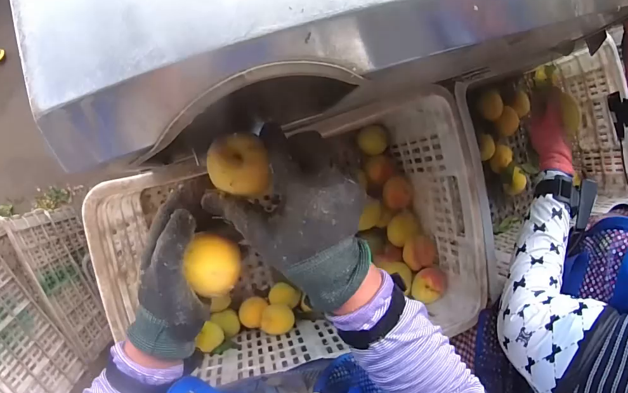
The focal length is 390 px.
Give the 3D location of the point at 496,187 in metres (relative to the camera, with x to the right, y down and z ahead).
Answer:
(0.435, -0.011, 0.841)

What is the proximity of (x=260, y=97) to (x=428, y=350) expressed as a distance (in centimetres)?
28.9

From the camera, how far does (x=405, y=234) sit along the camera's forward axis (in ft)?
2.309

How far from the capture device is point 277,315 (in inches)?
26.51

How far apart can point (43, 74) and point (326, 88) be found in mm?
281

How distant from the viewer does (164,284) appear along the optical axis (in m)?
0.293

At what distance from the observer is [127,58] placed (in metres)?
0.164

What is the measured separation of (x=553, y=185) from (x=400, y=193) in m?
0.299

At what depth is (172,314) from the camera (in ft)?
0.975

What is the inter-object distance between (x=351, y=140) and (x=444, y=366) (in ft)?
1.685

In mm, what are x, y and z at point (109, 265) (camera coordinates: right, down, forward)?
(-255, 93, 441)

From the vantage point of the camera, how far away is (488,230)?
0.551m

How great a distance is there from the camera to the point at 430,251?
0.675 meters

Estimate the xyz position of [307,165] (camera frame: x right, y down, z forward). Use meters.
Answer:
(-0.005, -0.022, 0.289)

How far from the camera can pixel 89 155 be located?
18.5 centimetres

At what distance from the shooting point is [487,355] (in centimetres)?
54.7

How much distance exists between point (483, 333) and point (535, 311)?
0.570ft
